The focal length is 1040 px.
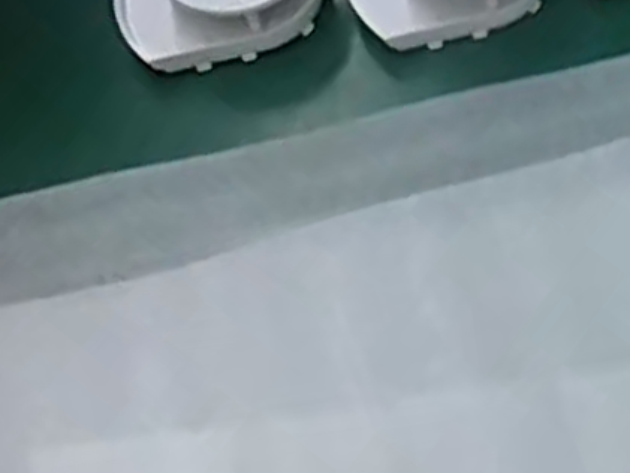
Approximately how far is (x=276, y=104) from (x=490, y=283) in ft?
0.409

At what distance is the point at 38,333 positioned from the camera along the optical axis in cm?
36.6

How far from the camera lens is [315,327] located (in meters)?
0.353

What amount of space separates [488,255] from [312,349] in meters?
0.067

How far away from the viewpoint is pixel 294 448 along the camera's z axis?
33.6cm

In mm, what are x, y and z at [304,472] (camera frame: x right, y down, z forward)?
(-3, 75, 332)

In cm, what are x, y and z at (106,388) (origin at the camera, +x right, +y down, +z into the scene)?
(-6.7, 5.0, 35.4)

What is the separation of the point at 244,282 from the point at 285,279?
1.4 cm

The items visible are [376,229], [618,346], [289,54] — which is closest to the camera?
[618,346]

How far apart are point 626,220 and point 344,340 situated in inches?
4.08

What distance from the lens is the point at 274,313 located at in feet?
1.175

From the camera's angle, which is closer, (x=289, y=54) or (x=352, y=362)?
(x=352, y=362)

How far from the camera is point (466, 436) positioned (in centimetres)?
32.3

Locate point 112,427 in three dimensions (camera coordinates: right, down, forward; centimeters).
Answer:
(-6.4, 6.2, 34.8)

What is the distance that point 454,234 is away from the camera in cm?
35.6

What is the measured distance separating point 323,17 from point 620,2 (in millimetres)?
118

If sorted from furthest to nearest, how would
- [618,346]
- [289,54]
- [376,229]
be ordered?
[289,54] > [376,229] > [618,346]

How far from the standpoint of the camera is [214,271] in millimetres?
368

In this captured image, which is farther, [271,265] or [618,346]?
[271,265]

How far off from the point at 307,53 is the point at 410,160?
0.069 m

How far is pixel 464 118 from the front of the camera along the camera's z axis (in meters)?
0.385

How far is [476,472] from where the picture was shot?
318 millimetres
